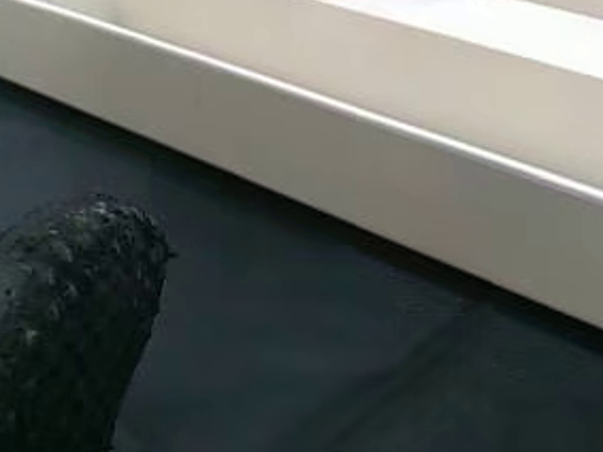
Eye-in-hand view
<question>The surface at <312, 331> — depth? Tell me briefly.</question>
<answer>It's 19.3 centimetres away.</answer>
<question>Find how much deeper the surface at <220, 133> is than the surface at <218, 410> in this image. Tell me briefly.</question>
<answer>Looks like 3.5 centimetres.</answer>
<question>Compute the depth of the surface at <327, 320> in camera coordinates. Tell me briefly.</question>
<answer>Depth: 19.5 centimetres.</answer>
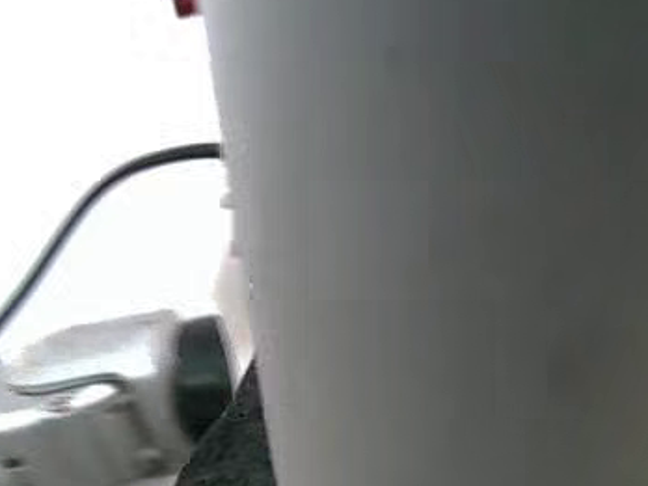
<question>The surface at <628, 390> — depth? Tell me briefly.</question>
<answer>It's 4.6 centimetres away.</answer>
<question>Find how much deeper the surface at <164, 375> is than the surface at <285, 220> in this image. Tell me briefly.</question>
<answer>Looks like 20.5 centimetres.</answer>
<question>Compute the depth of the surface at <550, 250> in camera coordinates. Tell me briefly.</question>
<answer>Depth: 4.5 centimetres.</answer>
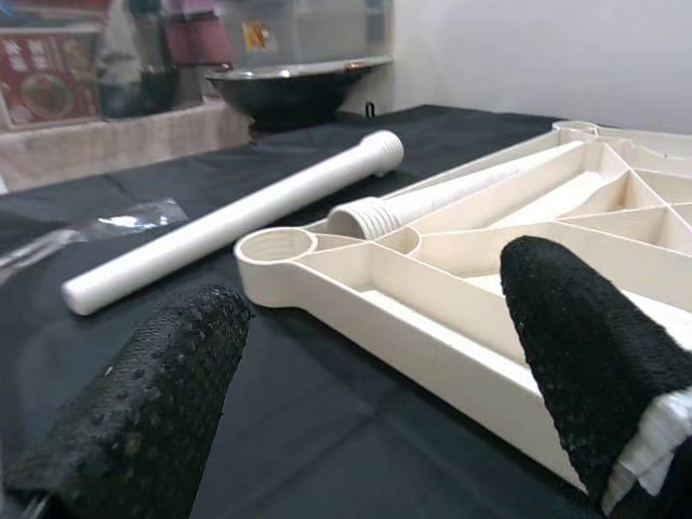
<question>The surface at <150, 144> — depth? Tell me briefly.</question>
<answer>It's 108.4 centimetres away.</answer>
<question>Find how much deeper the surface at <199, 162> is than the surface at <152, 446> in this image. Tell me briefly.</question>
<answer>Looks like 58.3 centimetres.</answer>
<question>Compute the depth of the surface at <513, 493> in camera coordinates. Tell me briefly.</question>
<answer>Depth: 17.4 centimetres.</answer>
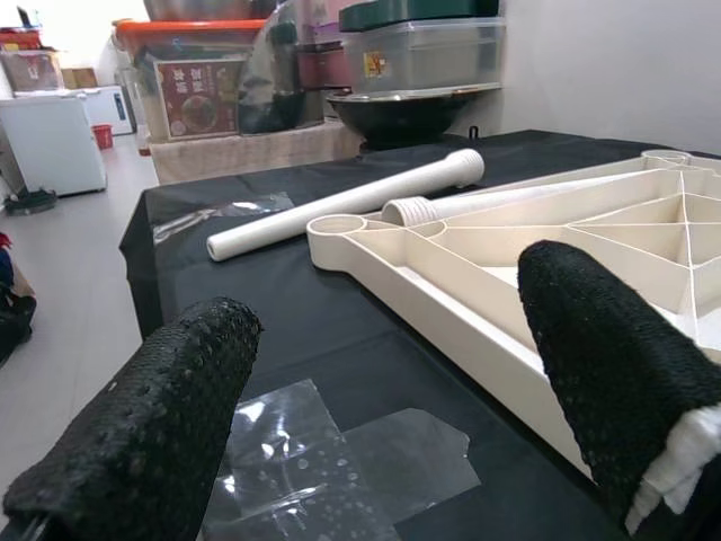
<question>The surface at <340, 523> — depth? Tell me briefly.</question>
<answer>It's 18.9 centimetres away.</answer>
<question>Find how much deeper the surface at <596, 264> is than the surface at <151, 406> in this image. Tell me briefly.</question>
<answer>Looks like 2.3 centimetres.</answer>
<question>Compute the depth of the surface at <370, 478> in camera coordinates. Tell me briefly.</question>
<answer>Depth: 20.9 centimetres.</answer>
